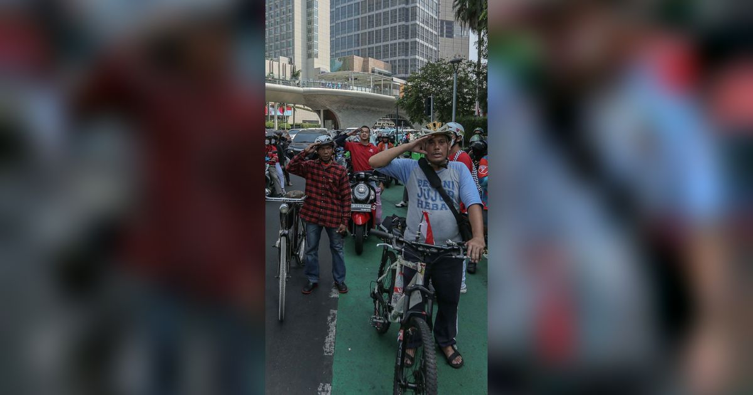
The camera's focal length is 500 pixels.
Q: Judging by the image, how wide do you think the dark trousers seen at x=445, y=298 is? (in meters) Roughly is fine. Tell me briefly.
A: 0.4 m or so.
Q: Quick one: depth of the dark trousers seen at x=445, y=298? (in meters) Roughly is fine. Tell me briefly.
A: The camera is 3.7 m from the dark trousers seen at x=445, y=298.
